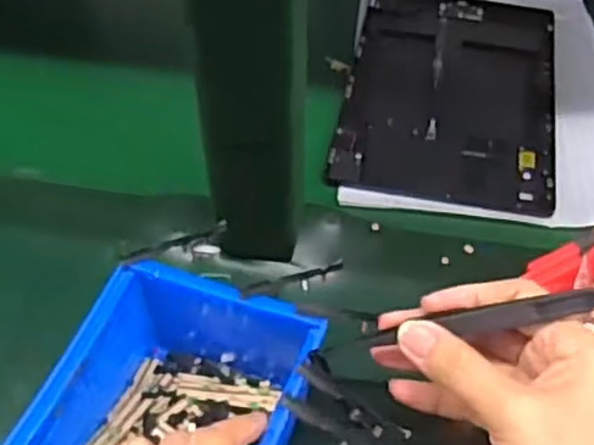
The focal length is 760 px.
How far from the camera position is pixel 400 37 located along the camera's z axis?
0.618 m

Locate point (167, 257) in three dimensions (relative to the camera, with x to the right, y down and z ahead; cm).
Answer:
(-7.6, 2.1, 45.6)

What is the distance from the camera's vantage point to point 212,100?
0.368m

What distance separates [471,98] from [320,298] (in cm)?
21.4

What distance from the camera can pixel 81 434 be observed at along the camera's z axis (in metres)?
0.360

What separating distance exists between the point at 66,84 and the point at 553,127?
0.696 metres

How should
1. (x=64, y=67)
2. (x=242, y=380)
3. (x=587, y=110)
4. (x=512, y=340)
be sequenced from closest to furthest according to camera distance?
(x=512, y=340)
(x=242, y=380)
(x=587, y=110)
(x=64, y=67)

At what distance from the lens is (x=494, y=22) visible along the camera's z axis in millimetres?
627

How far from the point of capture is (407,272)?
45.9 centimetres

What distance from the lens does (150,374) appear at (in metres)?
0.398

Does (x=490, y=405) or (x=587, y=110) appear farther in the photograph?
(x=587, y=110)

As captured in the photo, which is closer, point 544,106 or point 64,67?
point 544,106

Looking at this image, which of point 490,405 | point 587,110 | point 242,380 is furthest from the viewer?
point 587,110

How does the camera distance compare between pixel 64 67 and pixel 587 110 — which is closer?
pixel 587 110

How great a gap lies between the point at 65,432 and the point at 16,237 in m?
0.174

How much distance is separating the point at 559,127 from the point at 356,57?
165 millimetres

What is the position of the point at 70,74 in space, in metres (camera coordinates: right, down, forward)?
(-0.293, -0.191, 1.016)

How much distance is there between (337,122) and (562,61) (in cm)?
19.4

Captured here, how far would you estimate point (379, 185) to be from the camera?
50.8cm

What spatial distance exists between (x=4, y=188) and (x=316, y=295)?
21.4 cm

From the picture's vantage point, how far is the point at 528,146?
1.745 ft

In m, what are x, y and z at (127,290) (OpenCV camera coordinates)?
(-0.081, 0.033, 0.368)

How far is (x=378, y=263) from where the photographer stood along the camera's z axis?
462 millimetres
